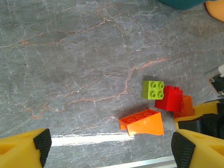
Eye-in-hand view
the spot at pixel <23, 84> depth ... 18.4 cm.
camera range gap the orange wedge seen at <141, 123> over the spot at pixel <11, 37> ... 4.0 cm.
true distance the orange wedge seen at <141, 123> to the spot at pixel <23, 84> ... 17.9 cm.
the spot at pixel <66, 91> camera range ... 20.5 cm.
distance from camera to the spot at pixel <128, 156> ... 24.6 cm.
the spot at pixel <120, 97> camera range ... 23.7 cm.
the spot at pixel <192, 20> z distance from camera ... 29.6 cm.
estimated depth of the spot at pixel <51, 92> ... 19.7 cm.
